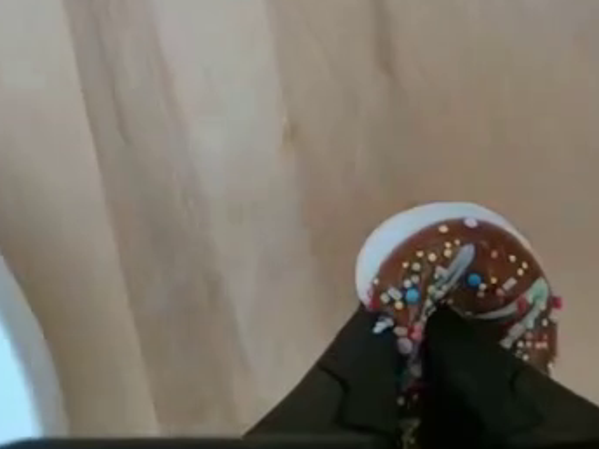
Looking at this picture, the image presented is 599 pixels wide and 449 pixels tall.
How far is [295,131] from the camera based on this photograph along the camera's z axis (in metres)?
0.128

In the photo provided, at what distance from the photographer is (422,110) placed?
0.122 meters

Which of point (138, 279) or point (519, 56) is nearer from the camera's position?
point (519, 56)

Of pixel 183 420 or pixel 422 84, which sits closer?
pixel 422 84

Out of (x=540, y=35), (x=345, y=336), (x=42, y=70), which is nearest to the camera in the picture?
(x=345, y=336)

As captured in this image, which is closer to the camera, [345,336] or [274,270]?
[345,336]

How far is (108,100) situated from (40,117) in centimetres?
1.8

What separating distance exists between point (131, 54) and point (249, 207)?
0.144 feet

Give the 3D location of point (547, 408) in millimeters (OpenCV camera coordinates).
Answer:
(28, 21, 62)

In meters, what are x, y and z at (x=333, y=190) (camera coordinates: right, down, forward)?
(0.008, -0.008, 0.130)

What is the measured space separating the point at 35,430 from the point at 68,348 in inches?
0.86

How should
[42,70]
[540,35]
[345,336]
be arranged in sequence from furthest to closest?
[42,70] > [540,35] > [345,336]

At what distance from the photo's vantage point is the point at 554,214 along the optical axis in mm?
123

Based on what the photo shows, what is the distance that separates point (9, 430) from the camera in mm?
140

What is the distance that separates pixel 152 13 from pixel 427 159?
0.070 meters

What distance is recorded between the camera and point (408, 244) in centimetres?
9.4

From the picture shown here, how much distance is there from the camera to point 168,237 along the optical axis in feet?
0.458

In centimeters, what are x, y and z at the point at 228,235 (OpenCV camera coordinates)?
(-1.7, 0.3, 13.7)

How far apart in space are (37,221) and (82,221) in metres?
0.012

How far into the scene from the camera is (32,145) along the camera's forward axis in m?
0.140

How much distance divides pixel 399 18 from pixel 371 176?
35 millimetres

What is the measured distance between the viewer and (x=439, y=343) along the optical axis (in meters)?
0.082

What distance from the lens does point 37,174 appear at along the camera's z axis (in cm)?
14.1
